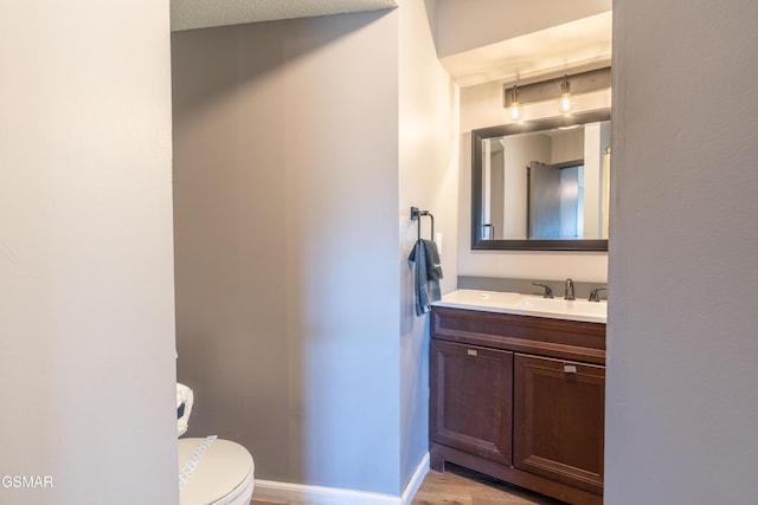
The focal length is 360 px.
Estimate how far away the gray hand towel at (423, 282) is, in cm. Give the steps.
Opposite edges: (417, 240), (427, 311)
Physical span ≈ 34.0 cm
Apparent span = sqrt((427 - 417)^2 + (311 - 240)^2) = 72 px
Depth = focal length * physical span / apparent span = 360 * 34.0 / 72 = 170.0 cm
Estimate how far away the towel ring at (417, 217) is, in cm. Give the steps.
Opposite edges: (418, 207), (418, 239)
Physical span ≈ 15.4 cm
Apparent span = 239 - 207 = 32 px
Depth = focal length * physical span / apparent span = 360 * 15.4 / 32 = 173.2 cm
